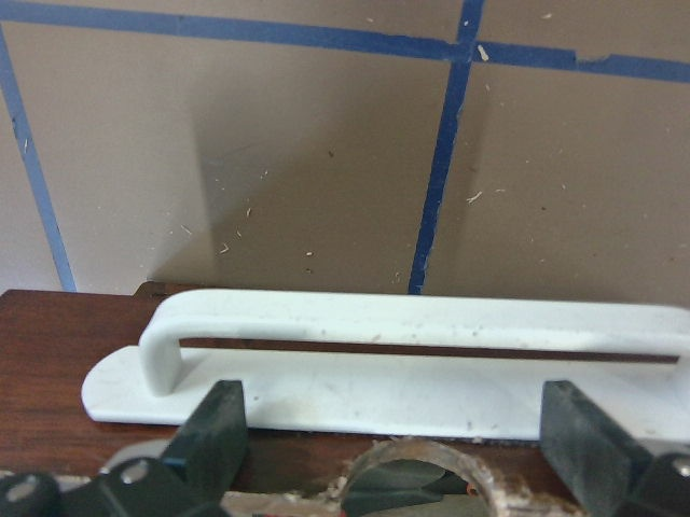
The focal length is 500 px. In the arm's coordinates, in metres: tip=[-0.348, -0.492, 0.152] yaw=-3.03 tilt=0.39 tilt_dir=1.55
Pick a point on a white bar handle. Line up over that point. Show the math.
White bar handle: at (410, 322)
Where the gripper would land: (392, 173)
Offset right in the image ≈ 0.006 m
Offset up in the image ≈ 0.025 m (measured parallel to the ground, though from here the point appears below the landing spot)
Image right, in the arm's axes = (cos(yaw), sin(yaw)) = (cos(-3.03), sin(-3.03)) = (-0.994, -0.111)
Image up, in the arm's axes = (-sin(yaw), cos(yaw)) = (0.111, -0.994)
Move = offset right * image right + offset up * image up = 0.006 * (-0.994, -0.111) + 0.025 * (0.111, -0.994) = (-0.003, -0.026) m
New position = tip + move = (-0.348, -0.492) + (-0.003, -0.026) = (-0.351, -0.518) m
Length of the move = sqrt((-0.003)^2 + (-0.026)^2) = 0.026 m
Lined up before moving (within 0.02 m)? 0.026 >= 0.02, so no
